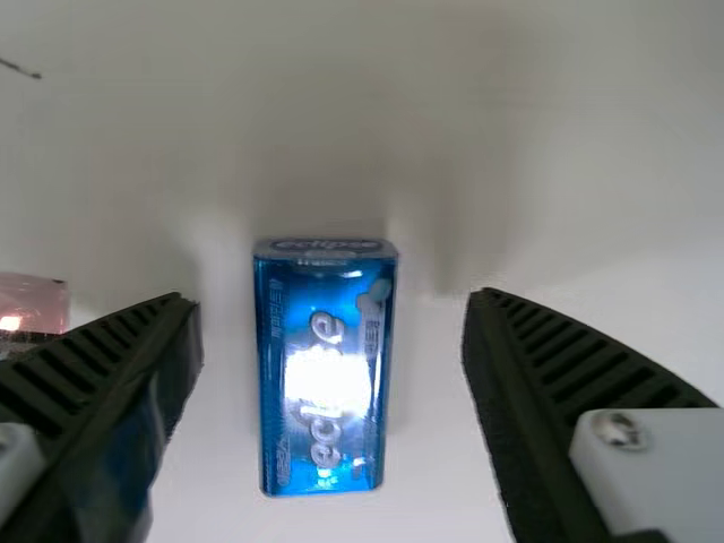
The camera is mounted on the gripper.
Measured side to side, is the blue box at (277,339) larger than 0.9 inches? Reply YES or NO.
YES.
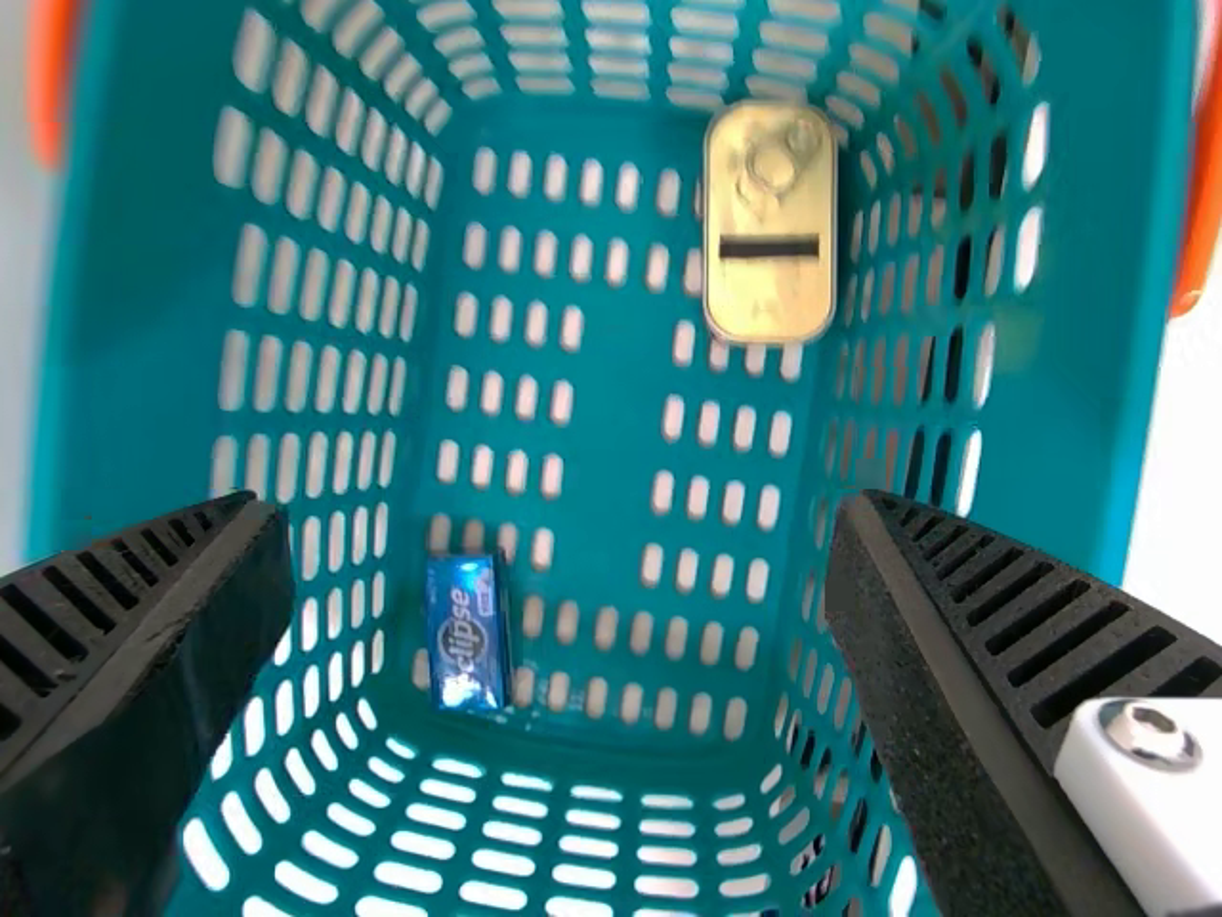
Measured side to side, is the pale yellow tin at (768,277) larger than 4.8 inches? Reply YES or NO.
NO.
